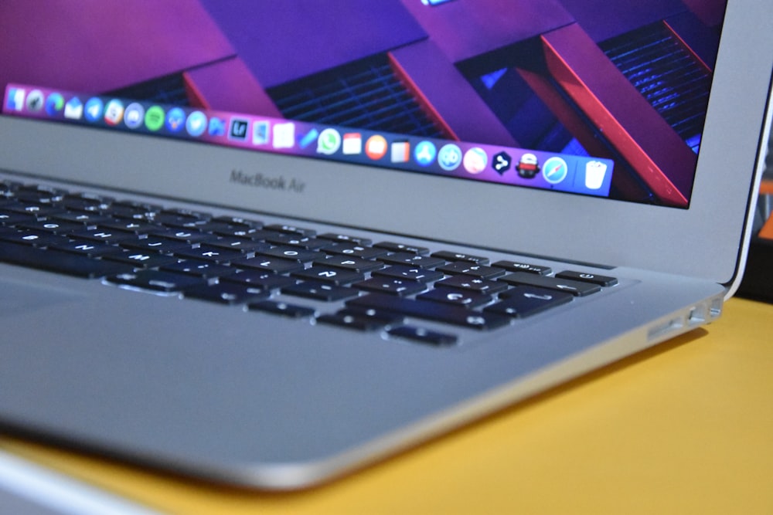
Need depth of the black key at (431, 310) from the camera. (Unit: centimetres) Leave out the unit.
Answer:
29.8
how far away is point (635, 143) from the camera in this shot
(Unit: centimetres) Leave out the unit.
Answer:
36.5
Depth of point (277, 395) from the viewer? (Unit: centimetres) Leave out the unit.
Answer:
25.1
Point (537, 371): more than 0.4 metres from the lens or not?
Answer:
no
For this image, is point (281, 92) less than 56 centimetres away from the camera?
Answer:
yes
